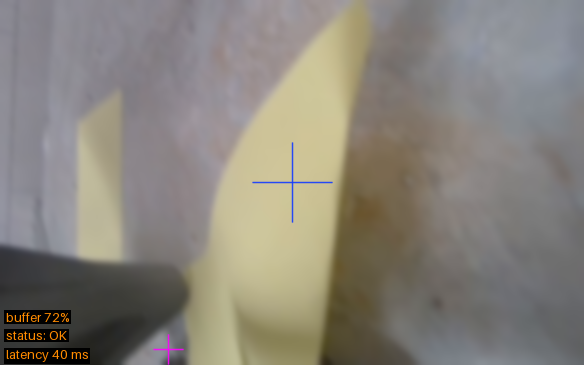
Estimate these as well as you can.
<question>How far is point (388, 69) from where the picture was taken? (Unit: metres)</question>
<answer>0.086</answer>
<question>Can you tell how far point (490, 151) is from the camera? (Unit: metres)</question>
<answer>0.071</answer>
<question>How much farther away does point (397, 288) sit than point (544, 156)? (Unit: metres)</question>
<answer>0.021</answer>
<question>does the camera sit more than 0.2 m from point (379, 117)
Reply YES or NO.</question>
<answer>NO</answer>
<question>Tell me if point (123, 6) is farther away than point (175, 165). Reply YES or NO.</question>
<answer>YES</answer>
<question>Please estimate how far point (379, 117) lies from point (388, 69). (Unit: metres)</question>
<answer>0.010</answer>
